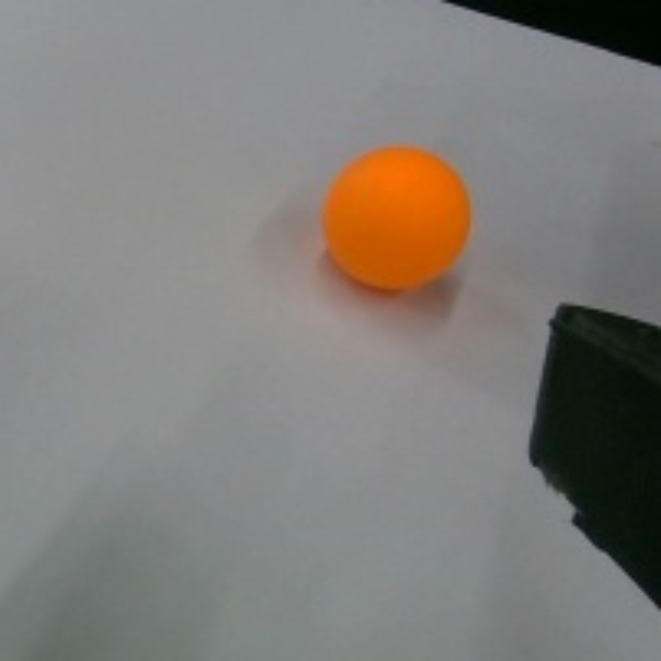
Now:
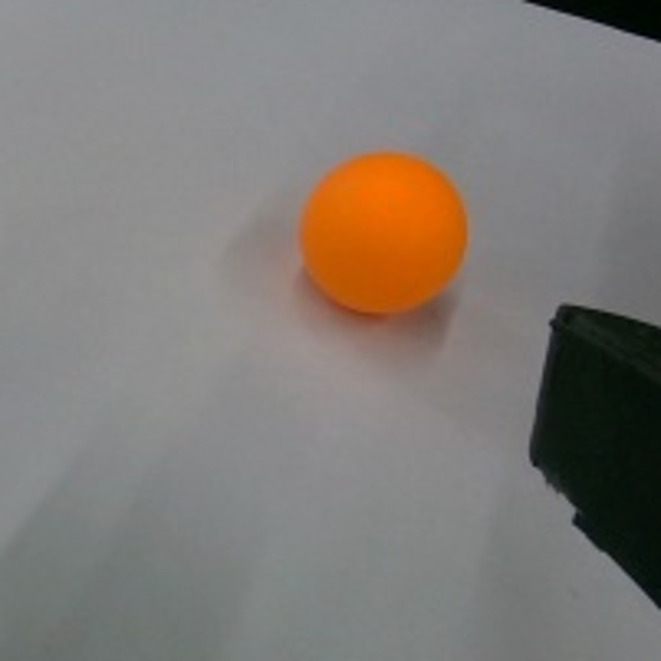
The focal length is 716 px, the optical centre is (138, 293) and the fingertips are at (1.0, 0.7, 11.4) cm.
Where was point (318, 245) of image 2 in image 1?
[339, 228]
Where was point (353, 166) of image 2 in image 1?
[371, 158]
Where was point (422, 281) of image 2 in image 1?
[432, 260]
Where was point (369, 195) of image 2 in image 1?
[386, 184]
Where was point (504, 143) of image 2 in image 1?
[506, 148]
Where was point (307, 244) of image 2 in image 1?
[329, 228]
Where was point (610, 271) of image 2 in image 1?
[601, 260]
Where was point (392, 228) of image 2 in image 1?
[406, 210]
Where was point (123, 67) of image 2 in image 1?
[160, 76]
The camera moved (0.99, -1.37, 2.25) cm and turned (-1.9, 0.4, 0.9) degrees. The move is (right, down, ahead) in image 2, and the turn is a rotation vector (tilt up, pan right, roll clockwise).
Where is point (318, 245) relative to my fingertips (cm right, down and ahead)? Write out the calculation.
Same point in image 1: (339, 228)
Lens distortion: small
Corrected for the turn = (339, 228) rotated by (1.9, -0.4, -0.9) degrees = (333, 201)
Parallax in y = 201 − 245 = -44 px
Pixels from centre = 201 − 293 = -92 px
Depth = (focal length × move down − pixels from centre × move ahead) ÷ parallax = (716 × (-1.37) − (-92) × 2.25) ÷ (-44) = (-980.92 − (-207)) ÷ (-44) = -773.92 ÷ (-44) = 17.6 cm
Right of the camera = (x − centre x) × depth ÷ focal length = (318 − 138) × 17.6 ÷ 716 = 4.4 cm
Down from the camera = (y − centre y) × depth ÷ focal length = (245 − 293) × 17.6 ÷ 716 = -1.2 cm
From the fingertips = (right, down, depth) − fingertips = (4.4, -1.2, 17.6) − (1.0, 0.7, 11.4) = (3.4, -1.9, 6.2) cm
Between the fingers? no
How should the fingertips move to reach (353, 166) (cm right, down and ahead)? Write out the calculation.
Same point in image 1: (371, 158)
Lens distortion: small
Corrected for the turn = (371, 158) rotated by (1.9, -0.4, -0.9) degrees = (365, 130)
Parallax in y = 130 − 166 = -36 px
Pixels from centre = 130 − 293 = -163 px
Depth = (focal length × move down − pixels from centre × move ahead) ÷ parallax = (716 × (-1.37) − (-163) × 2.25) ÷ (-36) = (-980.92 − (-366.75)) ÷ (-36) = -614.17 ÷ (-36) = 17.1 cm
Right of the camera = (x − centre x) × depth ÷ focal length = (353 − 138) × 17.1 ÷ 716 = 5.1 cm
Down from the camera = (y − centre y) × depth ÷ focal length = (166 − 293) × 17.1 ÷ 716 = -3.0 cm
From the fingertips = (right, down, depth) − fingertips = (5.1, -3.0, 17.1) − (1.0, 0.7, 11.4) = (4.1, -3.7, 5.7) cm
Between the fingers? no
